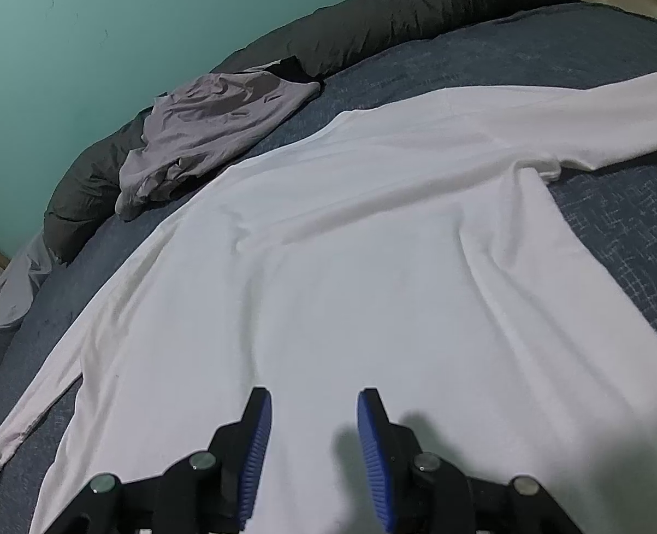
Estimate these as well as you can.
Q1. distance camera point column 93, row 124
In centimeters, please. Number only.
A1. 100.0

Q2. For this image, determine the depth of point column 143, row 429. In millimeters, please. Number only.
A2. 199

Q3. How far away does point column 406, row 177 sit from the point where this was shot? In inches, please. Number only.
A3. 9.7

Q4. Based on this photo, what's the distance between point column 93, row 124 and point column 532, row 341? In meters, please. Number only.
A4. 1.463

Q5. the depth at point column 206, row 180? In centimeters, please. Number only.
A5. 55.4

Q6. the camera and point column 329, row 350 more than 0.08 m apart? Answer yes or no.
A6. Yes.

